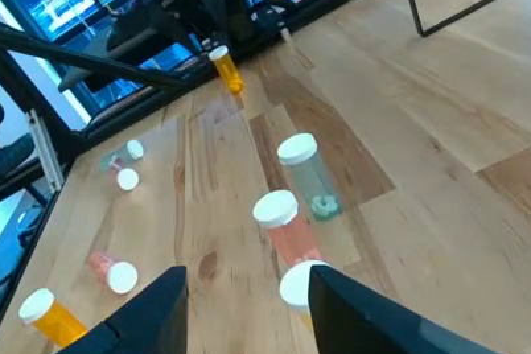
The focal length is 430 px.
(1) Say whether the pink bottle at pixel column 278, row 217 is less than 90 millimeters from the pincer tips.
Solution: no
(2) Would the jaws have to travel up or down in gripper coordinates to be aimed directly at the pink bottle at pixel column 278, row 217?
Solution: down
